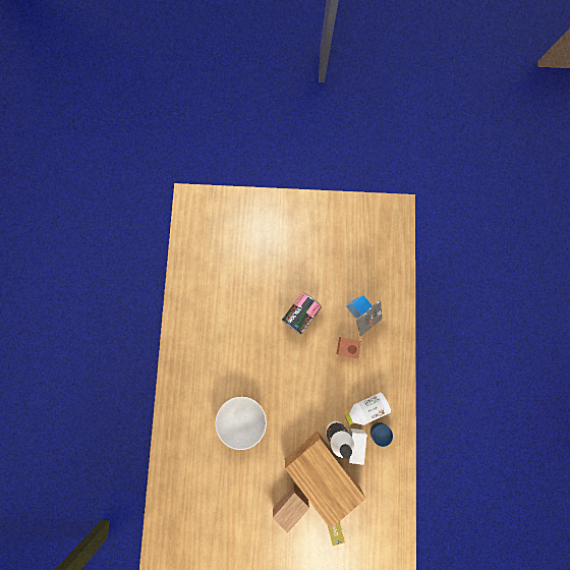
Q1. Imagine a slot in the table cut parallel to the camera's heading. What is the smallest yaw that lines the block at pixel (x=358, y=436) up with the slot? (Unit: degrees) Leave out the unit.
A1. 4

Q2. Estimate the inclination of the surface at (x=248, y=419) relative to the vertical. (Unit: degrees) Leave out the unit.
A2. 89

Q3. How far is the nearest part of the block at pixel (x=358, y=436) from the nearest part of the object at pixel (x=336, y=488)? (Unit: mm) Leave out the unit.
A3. 21

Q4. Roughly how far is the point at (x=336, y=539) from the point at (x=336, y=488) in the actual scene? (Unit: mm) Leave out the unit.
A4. 177

